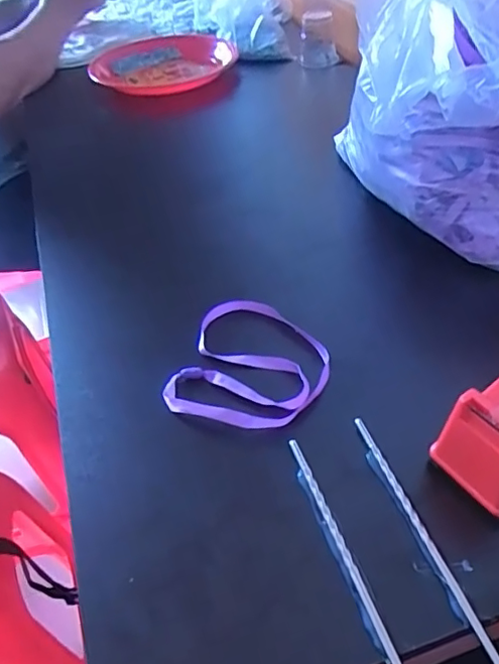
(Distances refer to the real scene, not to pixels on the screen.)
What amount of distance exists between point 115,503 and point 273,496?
102 millimetres

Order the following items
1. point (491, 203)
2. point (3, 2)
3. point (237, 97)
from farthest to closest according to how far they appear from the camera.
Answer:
point (3, 2)
point (237, 97)
point (491, 203)

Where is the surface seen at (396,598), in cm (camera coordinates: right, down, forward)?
(8.3, 14.9, 31.4)

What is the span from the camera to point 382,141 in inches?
21.58

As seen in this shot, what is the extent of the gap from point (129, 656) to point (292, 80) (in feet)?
2.905

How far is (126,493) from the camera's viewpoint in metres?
0.373

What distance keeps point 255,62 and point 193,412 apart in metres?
0.783

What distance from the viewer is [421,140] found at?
506mm

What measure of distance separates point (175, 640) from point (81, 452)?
14.6 centimetres

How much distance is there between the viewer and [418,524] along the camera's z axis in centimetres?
33.9

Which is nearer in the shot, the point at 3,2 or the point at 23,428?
the point at 23,428

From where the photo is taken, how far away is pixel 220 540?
34.4 centimetres

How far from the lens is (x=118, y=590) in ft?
1.067

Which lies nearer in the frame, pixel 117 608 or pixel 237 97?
pixel 117 608

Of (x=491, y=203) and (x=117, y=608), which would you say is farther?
(x=491, y=203)

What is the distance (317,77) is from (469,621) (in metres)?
0.864

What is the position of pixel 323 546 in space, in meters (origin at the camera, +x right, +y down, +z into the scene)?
(0.044, 0.128, 0.335)

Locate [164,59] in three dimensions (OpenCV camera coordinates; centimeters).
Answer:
(-14.7, -47.2, 103.8)

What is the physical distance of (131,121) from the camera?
1002 mm

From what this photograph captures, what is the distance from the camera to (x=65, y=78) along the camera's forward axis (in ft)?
3.353

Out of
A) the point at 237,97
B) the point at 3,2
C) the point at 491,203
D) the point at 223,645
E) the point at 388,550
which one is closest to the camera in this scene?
the point at 223,645

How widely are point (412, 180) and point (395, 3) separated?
0.486ft

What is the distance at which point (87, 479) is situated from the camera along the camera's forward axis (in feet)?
1.253
